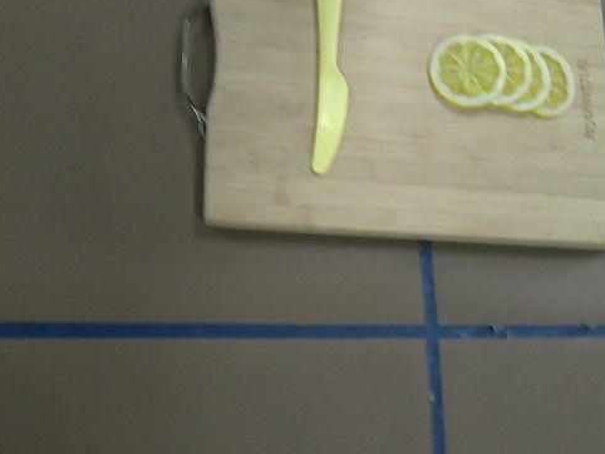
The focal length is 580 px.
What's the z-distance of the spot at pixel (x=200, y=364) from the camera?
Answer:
~39.4 cm.
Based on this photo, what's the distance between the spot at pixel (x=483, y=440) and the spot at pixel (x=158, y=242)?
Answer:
~27.3 cm.
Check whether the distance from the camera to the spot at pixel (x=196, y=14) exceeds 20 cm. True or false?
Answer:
True.
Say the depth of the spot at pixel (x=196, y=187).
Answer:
~41.5 cm.
